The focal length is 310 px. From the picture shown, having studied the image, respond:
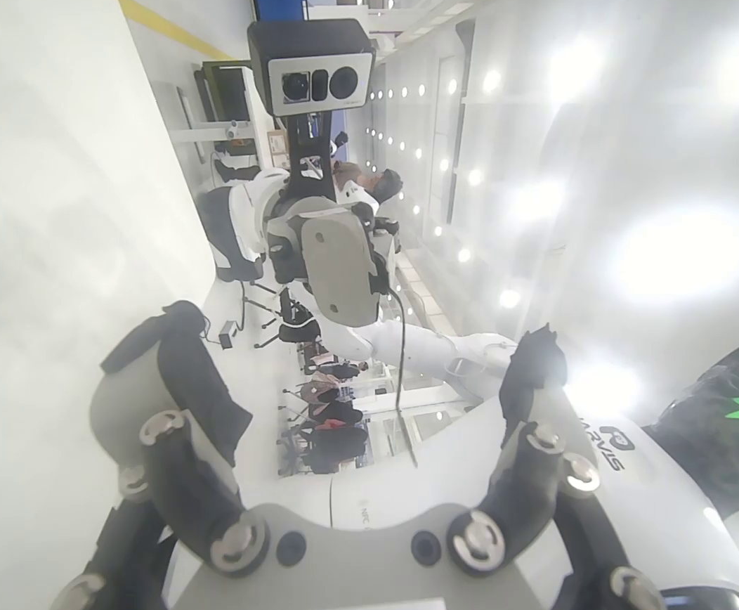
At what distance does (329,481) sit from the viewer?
16.37 inches

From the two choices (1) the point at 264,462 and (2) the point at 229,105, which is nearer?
(2) the point at 229,105

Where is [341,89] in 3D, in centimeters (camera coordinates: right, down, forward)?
(-1.7, -13.1, 20.2)

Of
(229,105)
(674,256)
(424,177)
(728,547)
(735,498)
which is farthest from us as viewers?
(424,177)

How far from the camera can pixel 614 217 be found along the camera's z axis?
3837 millimetres

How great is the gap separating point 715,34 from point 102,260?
4862 millimetres

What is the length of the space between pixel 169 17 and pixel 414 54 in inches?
207.80

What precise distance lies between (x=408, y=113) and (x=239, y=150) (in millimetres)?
5077

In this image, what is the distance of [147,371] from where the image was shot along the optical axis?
79mm

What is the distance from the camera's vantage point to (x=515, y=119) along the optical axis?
15.927 ft

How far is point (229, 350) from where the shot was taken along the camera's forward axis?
2521 mm

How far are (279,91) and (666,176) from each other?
4617 millimetres

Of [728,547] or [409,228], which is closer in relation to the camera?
[728,547]

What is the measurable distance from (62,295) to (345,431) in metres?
3.96

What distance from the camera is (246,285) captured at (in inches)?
124.23

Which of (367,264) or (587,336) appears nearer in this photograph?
(367,264)

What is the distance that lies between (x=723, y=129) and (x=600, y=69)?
149.1 centimetres

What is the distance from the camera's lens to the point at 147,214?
476 mm

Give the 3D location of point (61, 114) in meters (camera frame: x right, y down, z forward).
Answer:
(-0.325, -0.198, 0.342)

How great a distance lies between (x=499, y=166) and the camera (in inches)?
205.06

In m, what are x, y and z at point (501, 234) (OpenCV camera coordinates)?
(2.193, -1.144, 5.318)

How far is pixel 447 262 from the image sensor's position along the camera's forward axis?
6.64 metres

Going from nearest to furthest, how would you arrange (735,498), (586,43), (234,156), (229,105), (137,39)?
(735,498) < (137,39) < (229,105) < (234,156) < (586,43)
